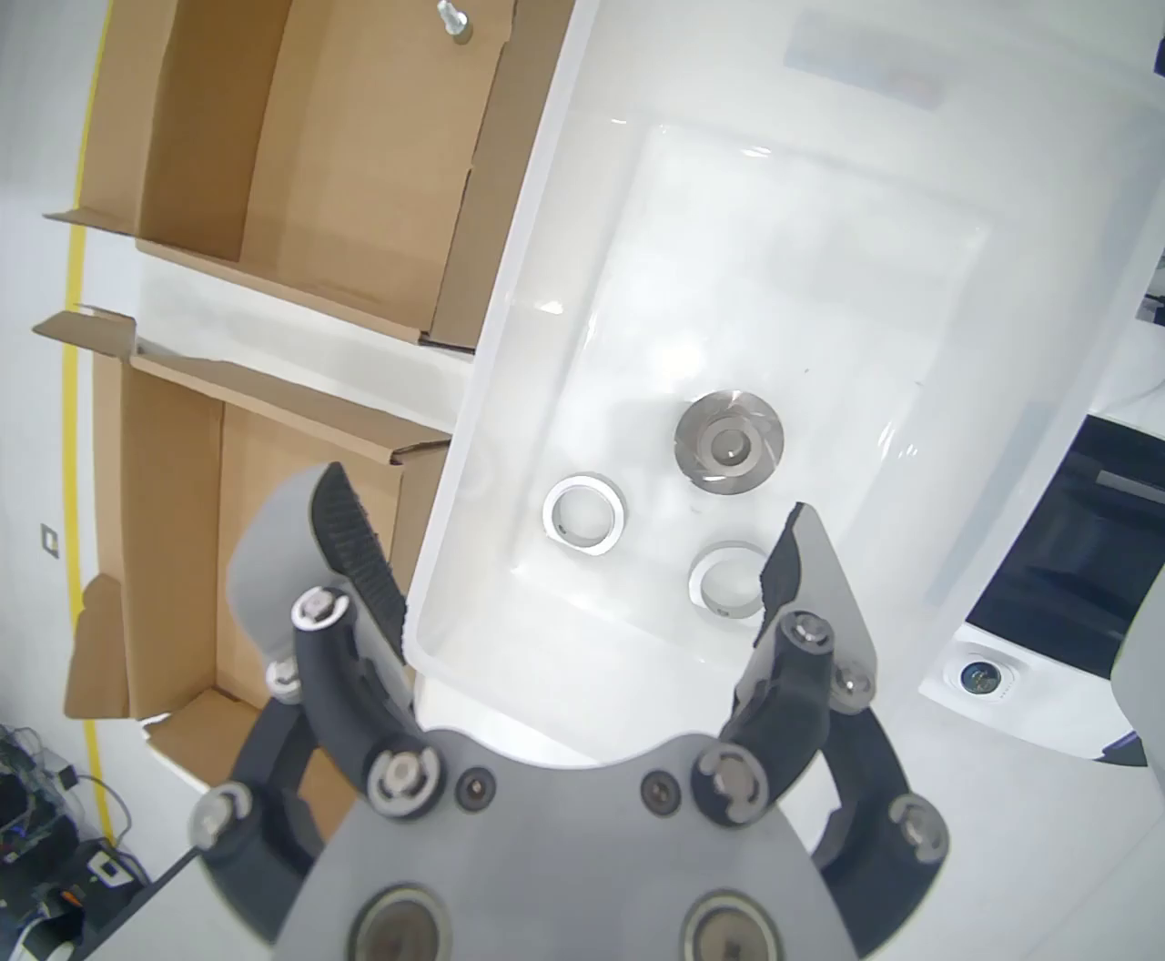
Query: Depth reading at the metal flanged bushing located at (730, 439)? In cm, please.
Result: Roughly 21.9 cm.
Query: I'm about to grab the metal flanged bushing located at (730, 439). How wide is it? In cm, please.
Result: Roughly 5.5 cm.
